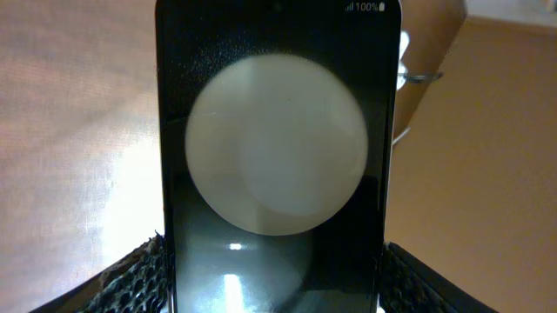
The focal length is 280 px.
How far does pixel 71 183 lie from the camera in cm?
26.7

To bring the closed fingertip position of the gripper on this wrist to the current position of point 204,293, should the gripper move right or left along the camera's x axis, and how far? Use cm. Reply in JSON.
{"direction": "left", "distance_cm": 2.5}

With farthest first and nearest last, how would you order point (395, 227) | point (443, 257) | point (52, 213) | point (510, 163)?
point (395, 227) > point (443, 257) > point (510, 163) > point (52, 213)

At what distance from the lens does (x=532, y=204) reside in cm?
70.4

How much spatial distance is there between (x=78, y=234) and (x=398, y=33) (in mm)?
347

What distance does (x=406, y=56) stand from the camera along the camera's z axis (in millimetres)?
663

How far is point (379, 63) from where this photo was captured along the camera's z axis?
0.283ft

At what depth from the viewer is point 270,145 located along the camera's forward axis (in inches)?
3.48

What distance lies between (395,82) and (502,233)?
88.1 centimetres

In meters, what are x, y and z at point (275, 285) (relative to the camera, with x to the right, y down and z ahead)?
(-0.001, 0.044, 0.097)

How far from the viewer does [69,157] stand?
255mm

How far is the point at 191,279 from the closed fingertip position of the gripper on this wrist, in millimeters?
30

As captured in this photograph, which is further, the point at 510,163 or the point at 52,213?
the point at 510,163

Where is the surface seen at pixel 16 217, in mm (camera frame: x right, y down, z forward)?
(-232, 54, 247)

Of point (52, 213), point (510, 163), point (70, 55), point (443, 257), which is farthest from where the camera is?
point (443, 257)

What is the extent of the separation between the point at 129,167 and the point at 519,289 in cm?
92.1

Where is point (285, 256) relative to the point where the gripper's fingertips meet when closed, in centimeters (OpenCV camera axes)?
(0.3, 0.0, 0.1)

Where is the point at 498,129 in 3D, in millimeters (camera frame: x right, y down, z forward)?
(600, -74, 767)

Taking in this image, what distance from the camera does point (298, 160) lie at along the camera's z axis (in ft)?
0.29

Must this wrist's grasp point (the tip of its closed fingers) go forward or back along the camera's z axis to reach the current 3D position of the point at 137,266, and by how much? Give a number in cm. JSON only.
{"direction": "back", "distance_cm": 2.2}

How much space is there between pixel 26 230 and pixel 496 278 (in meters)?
0.97

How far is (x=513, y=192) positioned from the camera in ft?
2.39

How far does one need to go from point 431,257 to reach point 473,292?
0.417 ft

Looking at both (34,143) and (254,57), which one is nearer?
(254,57)

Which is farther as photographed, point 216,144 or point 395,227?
point 395,227

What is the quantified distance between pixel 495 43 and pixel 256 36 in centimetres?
99.0

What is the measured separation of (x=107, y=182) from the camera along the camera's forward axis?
11.48 inches
